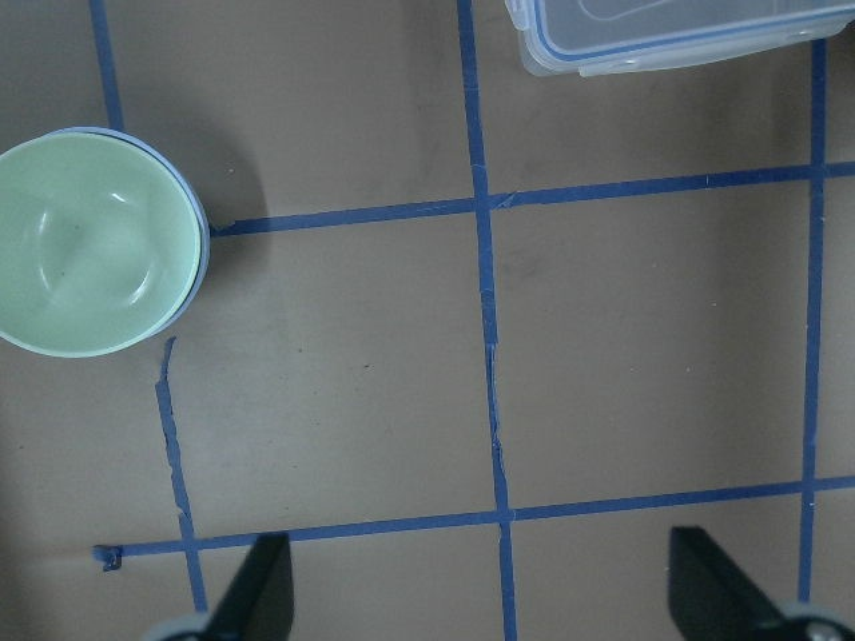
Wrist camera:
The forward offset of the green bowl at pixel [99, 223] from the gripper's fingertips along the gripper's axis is 0.277 metres.
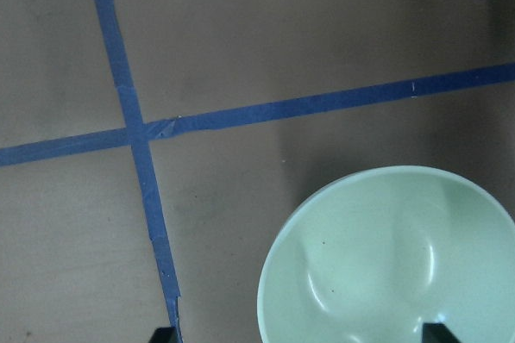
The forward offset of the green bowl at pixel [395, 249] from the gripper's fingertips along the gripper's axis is 0.083 metres.
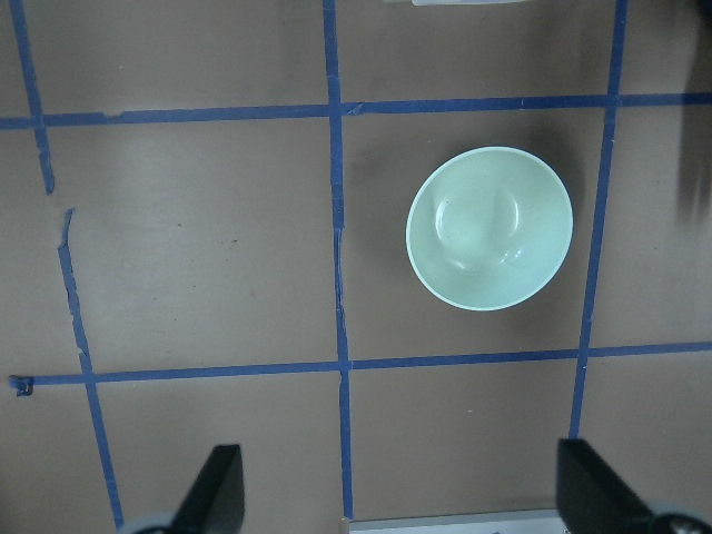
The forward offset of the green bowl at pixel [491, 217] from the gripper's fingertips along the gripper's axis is 0.314 metres.
